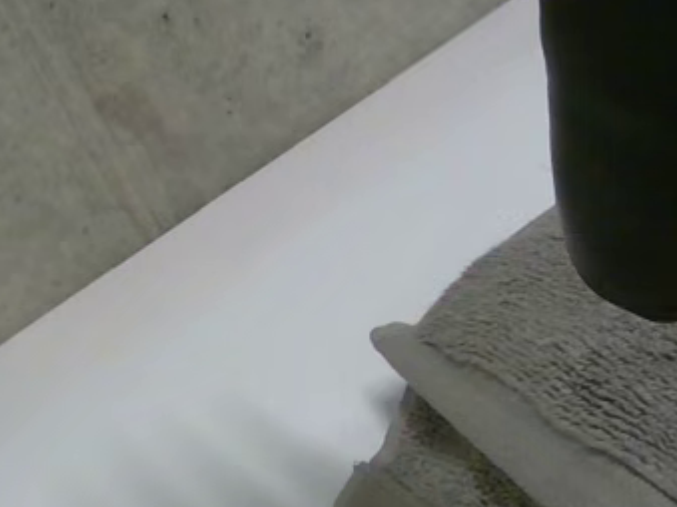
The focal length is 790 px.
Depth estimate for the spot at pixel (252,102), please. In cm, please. 67.1 centimetres
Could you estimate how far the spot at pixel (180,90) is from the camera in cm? 63.4 centimetres
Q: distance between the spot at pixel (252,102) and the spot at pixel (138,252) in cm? 16.4 centimetres
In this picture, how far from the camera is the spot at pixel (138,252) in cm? 62.2 centimetres
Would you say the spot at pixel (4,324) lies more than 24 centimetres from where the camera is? yes
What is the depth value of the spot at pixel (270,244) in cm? 50.6 centimetres
